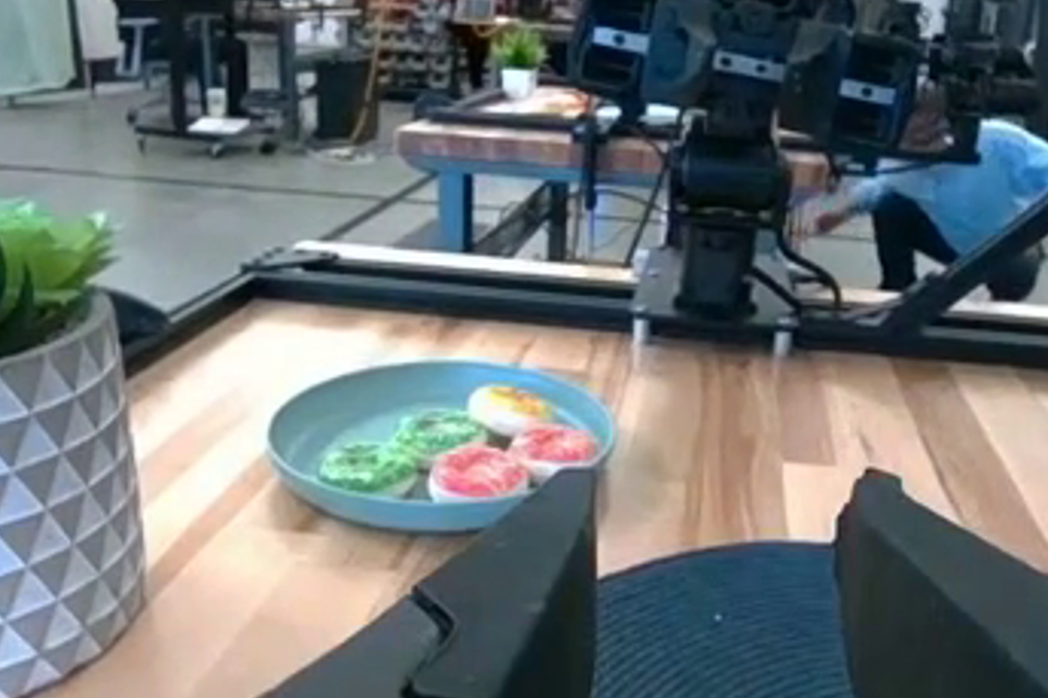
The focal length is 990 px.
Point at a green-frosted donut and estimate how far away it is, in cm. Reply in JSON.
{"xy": [364, 467], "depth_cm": 49.7}
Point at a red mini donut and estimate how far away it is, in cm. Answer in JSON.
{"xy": [476, 477], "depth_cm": 49.3}
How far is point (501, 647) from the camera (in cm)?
6.6
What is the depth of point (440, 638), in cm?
6.7
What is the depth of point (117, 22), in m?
5.096
